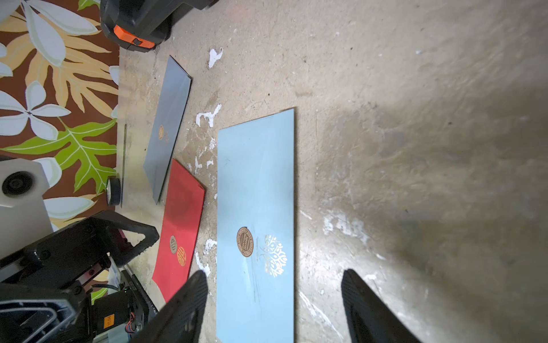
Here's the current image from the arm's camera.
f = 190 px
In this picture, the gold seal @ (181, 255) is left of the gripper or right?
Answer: left
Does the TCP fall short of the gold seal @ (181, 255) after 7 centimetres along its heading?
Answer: yes
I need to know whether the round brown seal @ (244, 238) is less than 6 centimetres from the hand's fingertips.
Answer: no
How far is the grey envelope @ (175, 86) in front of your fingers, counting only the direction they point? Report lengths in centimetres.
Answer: 26
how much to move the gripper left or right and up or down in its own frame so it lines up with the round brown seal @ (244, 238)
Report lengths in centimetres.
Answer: left by 3, down by 5
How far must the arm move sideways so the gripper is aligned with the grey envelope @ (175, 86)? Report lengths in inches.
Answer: left by 6
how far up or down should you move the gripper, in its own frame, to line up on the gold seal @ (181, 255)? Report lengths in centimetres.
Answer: down by 14
